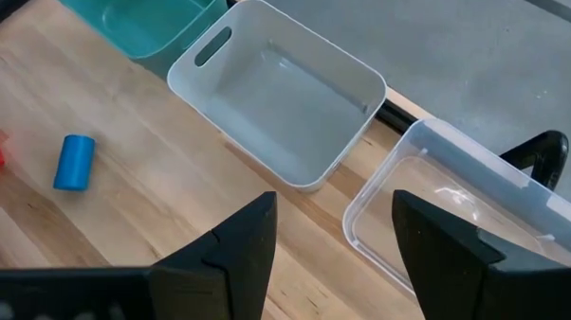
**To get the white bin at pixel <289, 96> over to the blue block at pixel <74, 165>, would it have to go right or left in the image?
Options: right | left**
left

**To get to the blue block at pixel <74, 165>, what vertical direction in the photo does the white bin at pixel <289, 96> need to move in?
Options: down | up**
down

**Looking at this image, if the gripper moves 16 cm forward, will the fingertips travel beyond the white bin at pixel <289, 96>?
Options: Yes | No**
No

